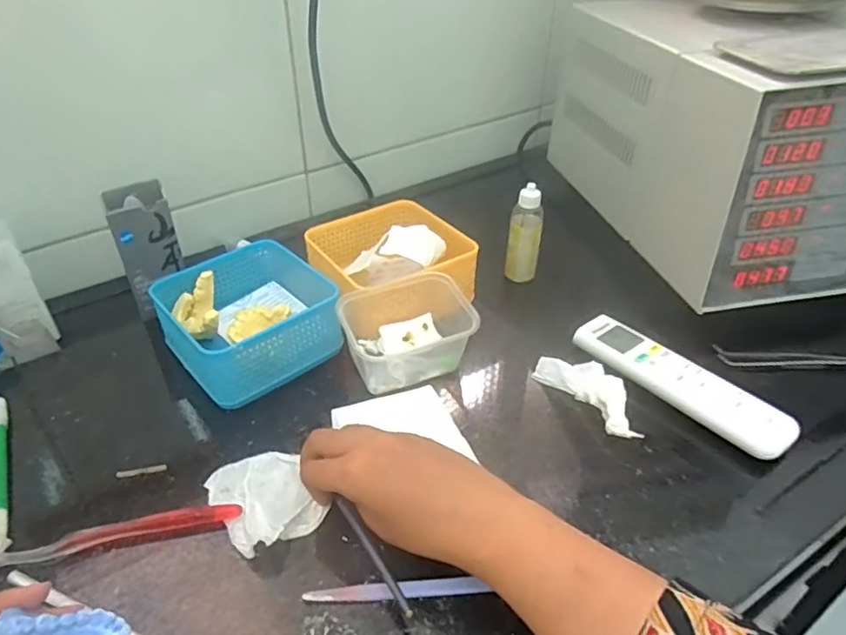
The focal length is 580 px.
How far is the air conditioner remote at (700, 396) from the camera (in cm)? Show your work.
Endpoints: (578, 327), (791, 447)
True size ≈ 20.6 cm
Size in pixels = √((791 − 578)² + (447 − 327)²) = 244 px
Depth = focal length × true size ÷ size in pixels = 580 × 20.6 ÷ 244 = 49.0 cm
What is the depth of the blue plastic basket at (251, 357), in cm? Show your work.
Endpoints: (174, 356), (329, 279)
True size ≈ 15.9 cm
Size in pixels = √((329 − 174)² + (356 − 279)²) = 173 px
Depth = focal length × true size ÷ size in pixels = 580 × 15.9 ÷ 173 = 53.3 cm
